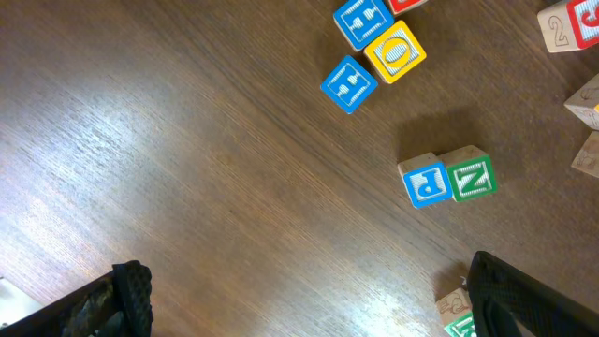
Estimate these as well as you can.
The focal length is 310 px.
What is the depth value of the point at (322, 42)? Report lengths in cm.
Looking through the camera, the point at (322, 42) is about 23.9 centimetres away.
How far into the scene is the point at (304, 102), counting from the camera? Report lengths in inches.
The distance between the lens and the point at (304, 102) is 10.0 inches.
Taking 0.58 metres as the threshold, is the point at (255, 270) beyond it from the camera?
No
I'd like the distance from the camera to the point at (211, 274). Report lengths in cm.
The point at (211, 274) sits 32.5 centimetres from the camera.
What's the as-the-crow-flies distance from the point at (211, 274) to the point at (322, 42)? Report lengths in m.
Between the point at (211, 274) and the point at (322, 42), the distance is 0.256 metres.
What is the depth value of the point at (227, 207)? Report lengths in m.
Seen from the camera, the point at (227, 207) lies at a depth of 0.297 metres.
